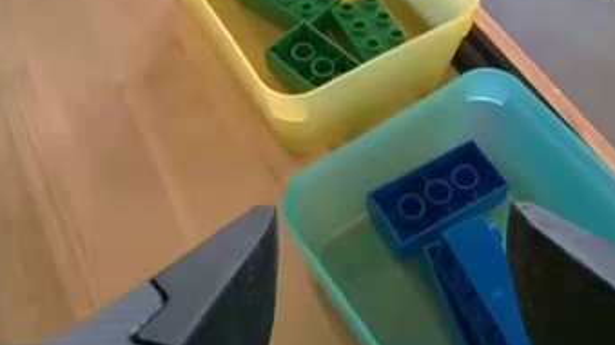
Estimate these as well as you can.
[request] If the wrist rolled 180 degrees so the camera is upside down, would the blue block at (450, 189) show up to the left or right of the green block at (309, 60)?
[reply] Left
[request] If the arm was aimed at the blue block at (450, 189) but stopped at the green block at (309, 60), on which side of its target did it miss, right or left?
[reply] Left
